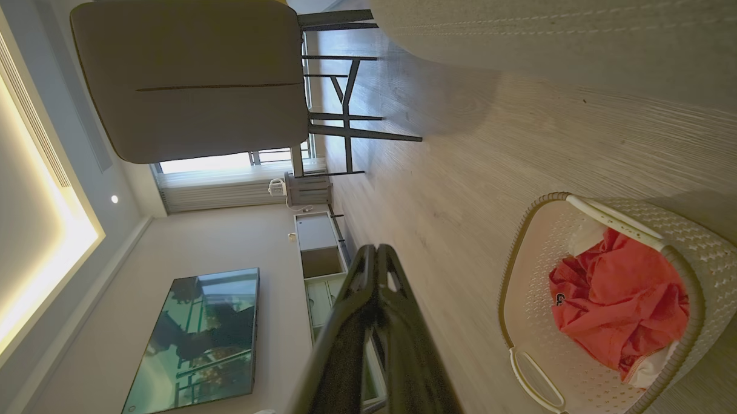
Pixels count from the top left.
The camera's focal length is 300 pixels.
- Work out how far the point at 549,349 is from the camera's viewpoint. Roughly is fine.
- about 19 in
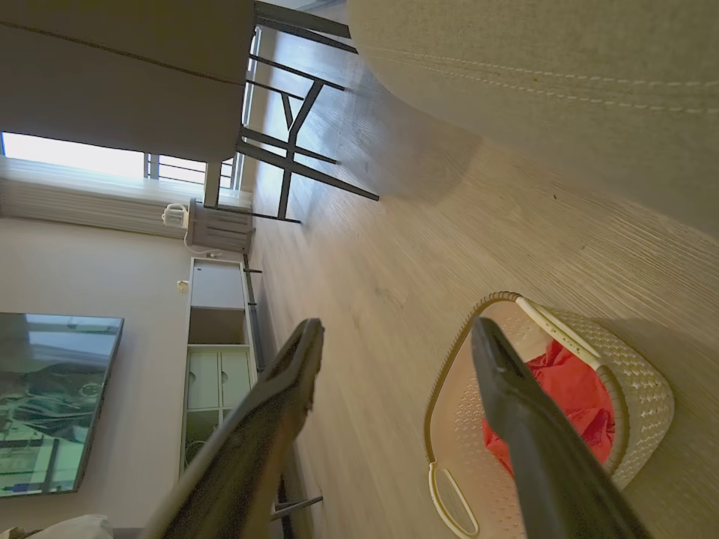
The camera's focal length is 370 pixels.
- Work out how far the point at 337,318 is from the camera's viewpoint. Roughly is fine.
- about 55 in
